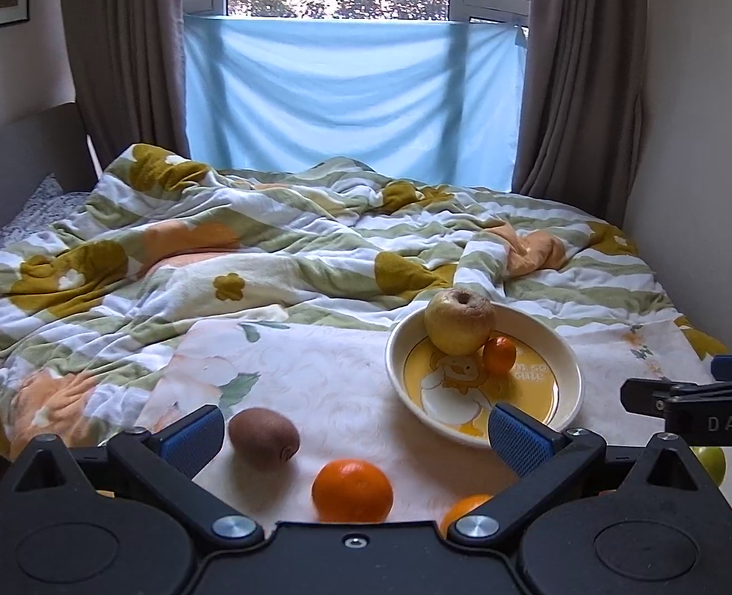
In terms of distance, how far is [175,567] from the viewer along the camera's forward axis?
0.046m

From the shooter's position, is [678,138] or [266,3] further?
[266,3]

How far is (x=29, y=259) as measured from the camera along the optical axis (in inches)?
29.25

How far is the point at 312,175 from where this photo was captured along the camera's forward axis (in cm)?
129.5

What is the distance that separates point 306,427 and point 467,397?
6.01 inches

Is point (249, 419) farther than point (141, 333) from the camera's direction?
No

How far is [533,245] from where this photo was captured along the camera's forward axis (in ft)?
3.182

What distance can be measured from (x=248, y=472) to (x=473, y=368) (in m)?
0.240

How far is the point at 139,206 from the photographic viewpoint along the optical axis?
3.214 ft

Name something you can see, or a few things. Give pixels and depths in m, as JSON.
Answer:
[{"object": "kiwi", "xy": [263, 438], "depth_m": 0.295}]

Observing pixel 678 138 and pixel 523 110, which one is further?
pixel 523 110

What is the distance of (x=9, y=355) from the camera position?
612mm

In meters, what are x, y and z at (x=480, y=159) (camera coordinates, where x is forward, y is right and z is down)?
(1.525, 0.454, -0.546)

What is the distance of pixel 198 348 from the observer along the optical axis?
1.392 ft

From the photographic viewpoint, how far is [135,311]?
2.527 ft

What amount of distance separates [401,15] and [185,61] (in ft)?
2.618

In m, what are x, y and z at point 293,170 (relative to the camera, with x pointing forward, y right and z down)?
(1.568, -0.287, -0.507)

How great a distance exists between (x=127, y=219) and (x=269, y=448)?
0.937 metres
